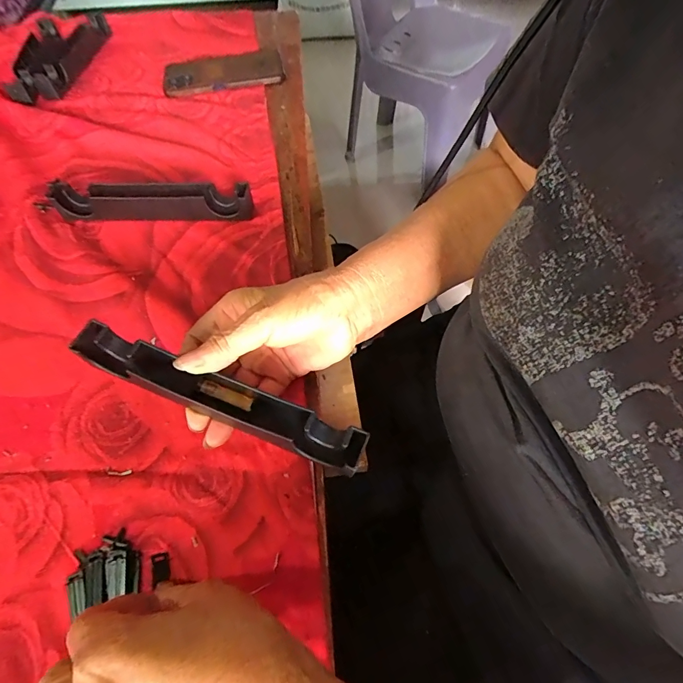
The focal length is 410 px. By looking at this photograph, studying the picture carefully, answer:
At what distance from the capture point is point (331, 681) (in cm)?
16.9

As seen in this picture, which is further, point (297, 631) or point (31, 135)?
point (31, 135)

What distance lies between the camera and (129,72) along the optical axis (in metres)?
0.587

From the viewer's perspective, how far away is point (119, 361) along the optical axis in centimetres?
28.0

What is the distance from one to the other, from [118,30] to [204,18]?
0.136 m

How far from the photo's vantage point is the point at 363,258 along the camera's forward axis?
0.961 ft

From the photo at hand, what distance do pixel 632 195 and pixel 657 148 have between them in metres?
0.019

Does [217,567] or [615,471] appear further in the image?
[217,567]

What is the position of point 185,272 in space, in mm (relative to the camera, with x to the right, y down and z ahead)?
(-149, -65, 387)

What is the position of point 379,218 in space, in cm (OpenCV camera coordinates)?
(11.8, -38.7, 127.6)

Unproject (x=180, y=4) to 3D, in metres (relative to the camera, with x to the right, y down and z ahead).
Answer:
(-0.704, -1.470, 1.777)

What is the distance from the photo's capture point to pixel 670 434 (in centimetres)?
16.7

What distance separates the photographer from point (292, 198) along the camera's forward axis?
1.431ft

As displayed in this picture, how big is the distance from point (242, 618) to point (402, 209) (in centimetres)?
126.0

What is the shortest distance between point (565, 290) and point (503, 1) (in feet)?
6.876

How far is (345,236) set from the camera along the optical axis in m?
1.226

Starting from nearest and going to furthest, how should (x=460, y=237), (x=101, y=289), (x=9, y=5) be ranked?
(x=460, y=237), (x=101, y=289), (x=9, y=5)

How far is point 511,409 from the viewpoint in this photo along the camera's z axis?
0.779ft

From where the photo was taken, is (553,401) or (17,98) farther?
(17,98)

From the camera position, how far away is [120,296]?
37.0 cm

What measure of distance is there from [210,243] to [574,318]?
330 millimetres

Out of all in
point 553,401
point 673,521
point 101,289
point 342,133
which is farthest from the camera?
point 342,133

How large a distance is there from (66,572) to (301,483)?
15.8 centimetres
